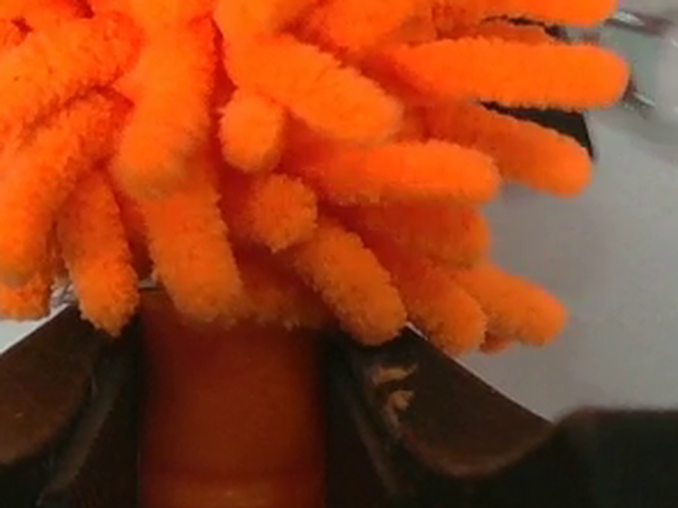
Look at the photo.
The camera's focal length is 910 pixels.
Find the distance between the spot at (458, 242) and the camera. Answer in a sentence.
The z-distance from the camera to the spot at (458, 242) is 0.110 m.
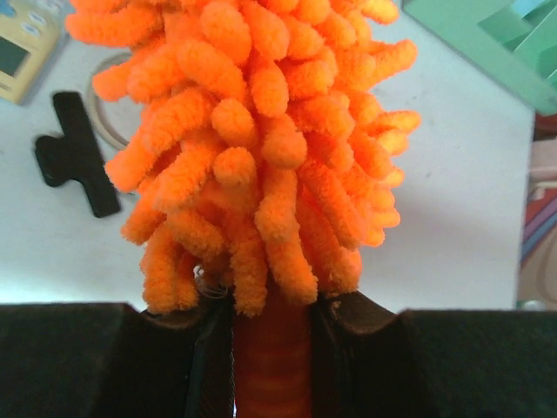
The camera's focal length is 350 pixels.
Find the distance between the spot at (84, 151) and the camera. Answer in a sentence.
The z-distance from the camera to the spot at (84, 151) is 0.267 m.
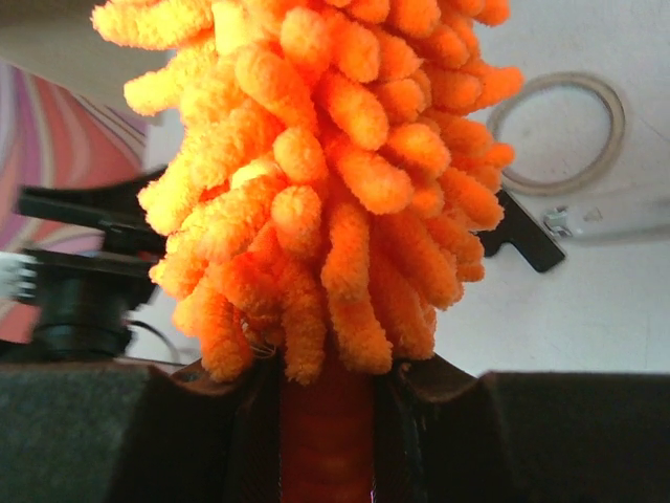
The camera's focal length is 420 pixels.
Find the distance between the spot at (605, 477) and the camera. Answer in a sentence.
The z-distance from the camera to the spot at (605, 477) is 0.030 m.
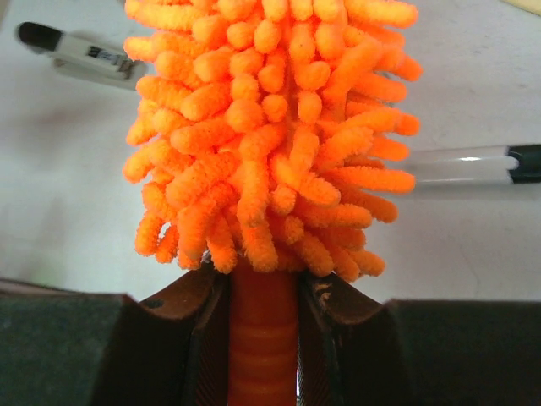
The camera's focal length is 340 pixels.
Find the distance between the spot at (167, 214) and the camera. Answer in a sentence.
The z-distance from the camera to the spot at (167, 214) is 0.099 m.
